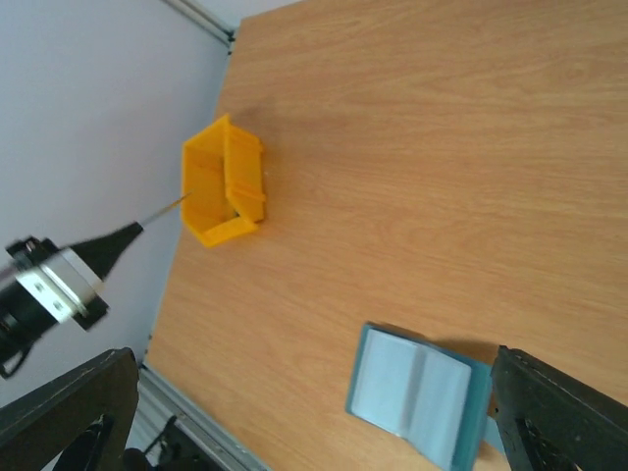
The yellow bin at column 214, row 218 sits 0.654m from the camera.
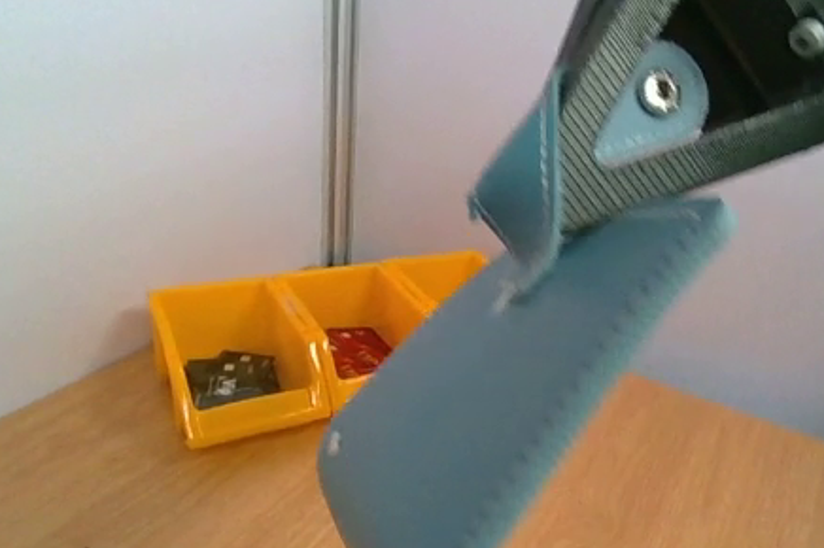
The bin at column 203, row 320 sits 0.710m from the camera.
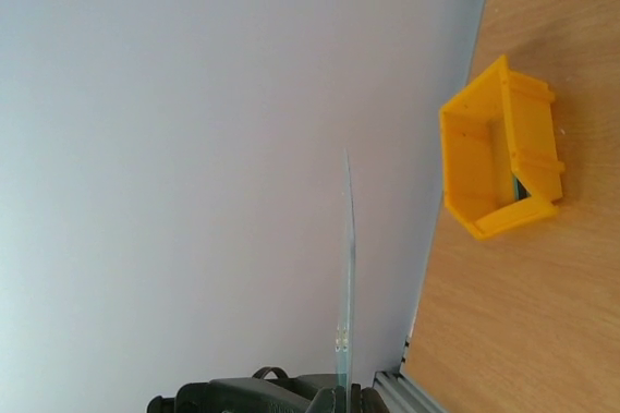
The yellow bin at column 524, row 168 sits 0.438m from the camera.
